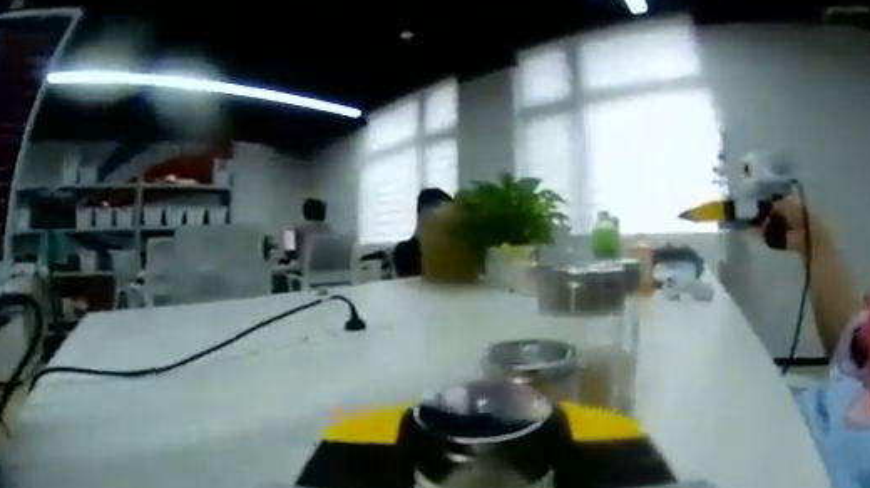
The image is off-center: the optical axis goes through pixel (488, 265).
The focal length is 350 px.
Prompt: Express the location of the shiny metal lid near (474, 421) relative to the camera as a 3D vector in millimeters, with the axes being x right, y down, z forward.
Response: [-4, 48, 92]

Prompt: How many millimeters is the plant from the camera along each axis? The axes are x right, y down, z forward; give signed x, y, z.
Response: [64, -132, 1048]

